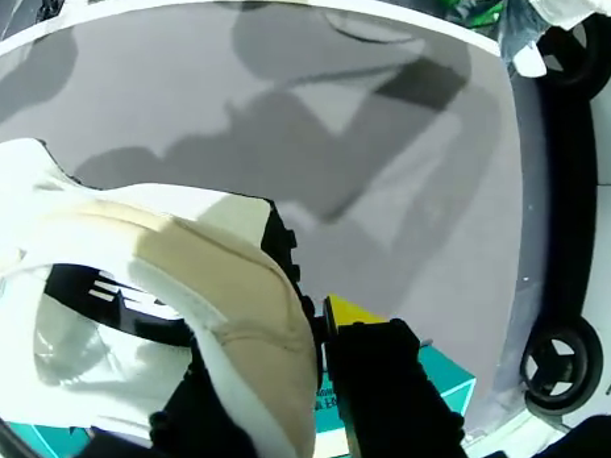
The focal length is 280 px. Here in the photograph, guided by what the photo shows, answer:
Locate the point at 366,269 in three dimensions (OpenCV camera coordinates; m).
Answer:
(0.094, 0.064, 0.425)

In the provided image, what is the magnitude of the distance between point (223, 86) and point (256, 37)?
0.095 meters

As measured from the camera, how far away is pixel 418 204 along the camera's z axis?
0.432 metres

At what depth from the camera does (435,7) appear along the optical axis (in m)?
1.202

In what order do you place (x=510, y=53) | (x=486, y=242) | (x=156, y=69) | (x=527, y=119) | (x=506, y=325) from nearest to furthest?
(x=156, y=69)
(x=486, y=242)
(x=506, y=325)
(x=510, y=53)
(x=527, y=119)

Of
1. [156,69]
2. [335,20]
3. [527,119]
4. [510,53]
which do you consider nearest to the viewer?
[156,69]

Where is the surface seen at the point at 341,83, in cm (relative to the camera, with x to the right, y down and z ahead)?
(5.4, -22.0, 38.0)

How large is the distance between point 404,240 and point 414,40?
367 mm

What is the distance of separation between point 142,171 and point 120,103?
11.4cm

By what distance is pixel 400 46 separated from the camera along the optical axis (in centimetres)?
39.3

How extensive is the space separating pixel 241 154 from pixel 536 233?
88.94 inches

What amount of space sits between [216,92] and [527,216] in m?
2.127

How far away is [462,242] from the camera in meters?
0.466

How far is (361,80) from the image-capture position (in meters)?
0.386

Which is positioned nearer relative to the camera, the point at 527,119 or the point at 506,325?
the point at 506,325

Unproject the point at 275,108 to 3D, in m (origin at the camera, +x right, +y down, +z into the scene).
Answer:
(-0.043, -0.168, 0.364)

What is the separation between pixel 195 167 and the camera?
1.151ft

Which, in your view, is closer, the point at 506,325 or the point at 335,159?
the point at 335,159

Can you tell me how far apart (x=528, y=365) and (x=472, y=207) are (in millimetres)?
2599

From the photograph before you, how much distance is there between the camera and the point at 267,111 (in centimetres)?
36.2

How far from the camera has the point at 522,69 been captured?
3.058ft

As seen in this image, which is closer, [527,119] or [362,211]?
[362,211]

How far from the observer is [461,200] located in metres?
0.454
